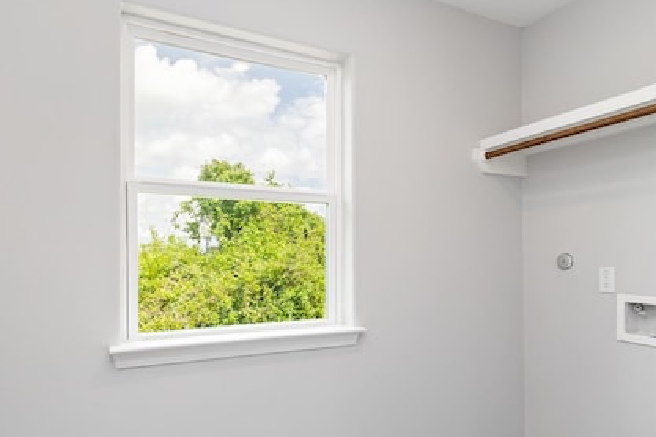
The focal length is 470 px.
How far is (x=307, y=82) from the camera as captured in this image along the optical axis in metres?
2.13

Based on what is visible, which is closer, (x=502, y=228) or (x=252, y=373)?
(x=252, y=373)

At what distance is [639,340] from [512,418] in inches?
30.9

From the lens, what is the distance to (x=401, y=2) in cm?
226

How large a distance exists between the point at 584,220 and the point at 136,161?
6.56ft

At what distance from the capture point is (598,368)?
2112 millimetres

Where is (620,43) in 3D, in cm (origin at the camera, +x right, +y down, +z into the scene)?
(132, -78, 217)

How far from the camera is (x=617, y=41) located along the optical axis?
86.0 inches

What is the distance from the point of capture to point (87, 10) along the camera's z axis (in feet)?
5.36

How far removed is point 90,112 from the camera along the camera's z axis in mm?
1619

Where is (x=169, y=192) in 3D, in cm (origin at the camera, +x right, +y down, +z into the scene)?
(-59, -9, 178)

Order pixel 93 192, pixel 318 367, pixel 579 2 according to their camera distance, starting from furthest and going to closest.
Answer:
1. pixel 579 2
2. pixel 318 367
3. pixel 93 192

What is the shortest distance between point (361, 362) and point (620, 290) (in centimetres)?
121

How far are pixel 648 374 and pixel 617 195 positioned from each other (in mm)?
794

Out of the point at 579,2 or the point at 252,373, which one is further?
the point at 579,2

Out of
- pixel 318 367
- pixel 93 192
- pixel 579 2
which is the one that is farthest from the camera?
pixel 579 2

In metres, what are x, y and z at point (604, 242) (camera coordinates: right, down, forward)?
(1.28, 0.12, 2.14)

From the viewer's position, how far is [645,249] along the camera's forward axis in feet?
6.49

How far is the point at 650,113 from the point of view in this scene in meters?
1.70

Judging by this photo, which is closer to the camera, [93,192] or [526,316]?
[93,192]

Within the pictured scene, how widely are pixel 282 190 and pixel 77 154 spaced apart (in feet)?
2.47

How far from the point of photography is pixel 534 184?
8.18 feet

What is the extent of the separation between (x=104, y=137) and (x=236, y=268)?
26.0 inches
